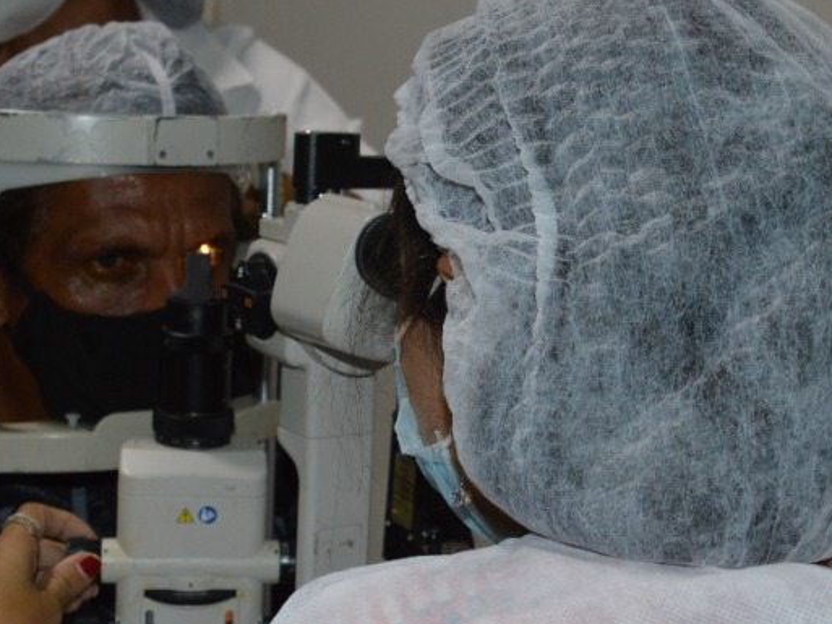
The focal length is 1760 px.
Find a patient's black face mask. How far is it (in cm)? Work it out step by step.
Location: (90, 357)
Opposite edges: (8, 333), (158, 380)
Size in the image = √((158 - 8)² + (380 - 333)²) = 157 px
True size ≈ 9.9 cm
Depth = focal length · true size / size in the image = 1760 · 9.9 / 157 = 111.0 cm
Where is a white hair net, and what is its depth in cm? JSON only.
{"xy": [680, 266], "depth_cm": 65.3}
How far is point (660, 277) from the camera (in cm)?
65.4
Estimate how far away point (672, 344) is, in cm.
66.0
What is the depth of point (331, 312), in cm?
82.2
